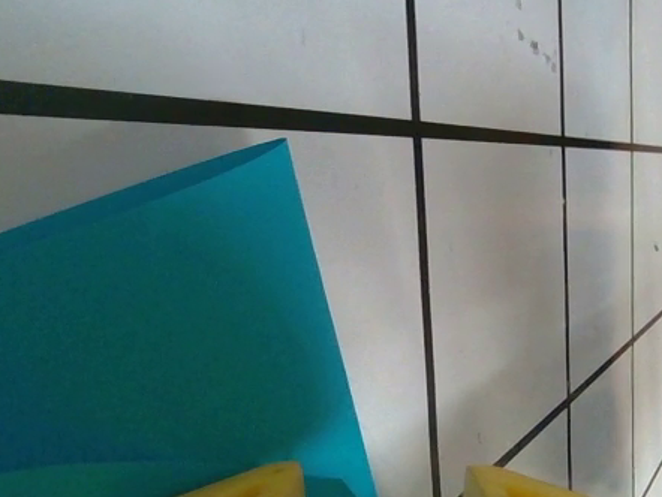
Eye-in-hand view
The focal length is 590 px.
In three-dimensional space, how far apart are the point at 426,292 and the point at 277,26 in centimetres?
7.1 centimetres.

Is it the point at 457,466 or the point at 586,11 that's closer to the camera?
The point at 457,466.

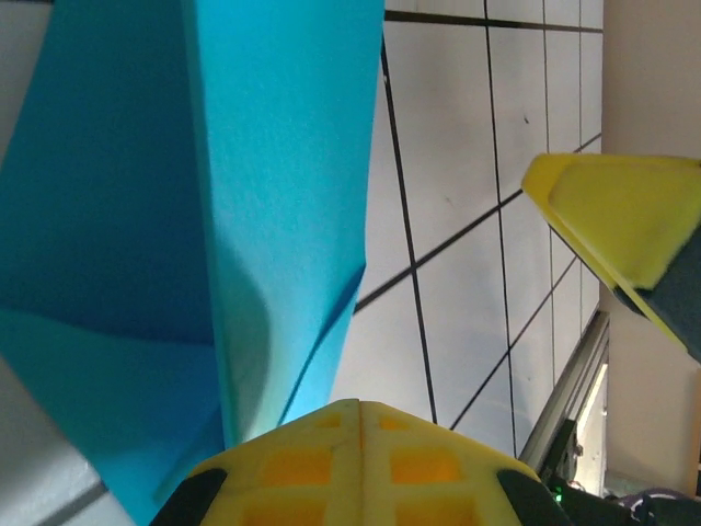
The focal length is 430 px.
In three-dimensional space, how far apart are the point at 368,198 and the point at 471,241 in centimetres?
9.4 centimetres.

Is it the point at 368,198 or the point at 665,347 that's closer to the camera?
The point at 368,198.

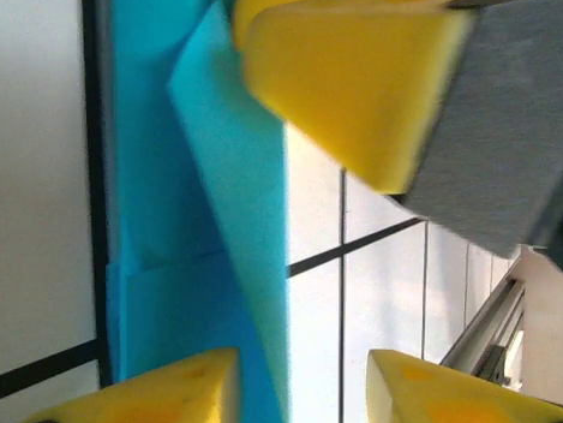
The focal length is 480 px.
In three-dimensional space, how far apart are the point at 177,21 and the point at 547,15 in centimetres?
6.6 centimetres.

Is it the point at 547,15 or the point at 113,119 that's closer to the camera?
The point at 547,15.

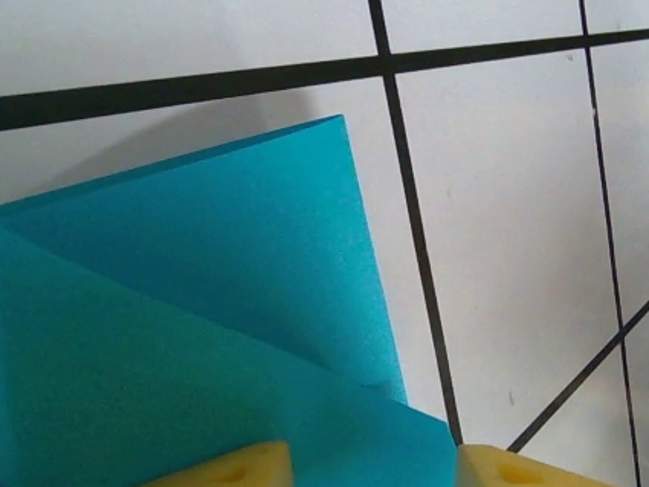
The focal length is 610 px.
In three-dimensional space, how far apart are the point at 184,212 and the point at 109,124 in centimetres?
1.5 centimetres.

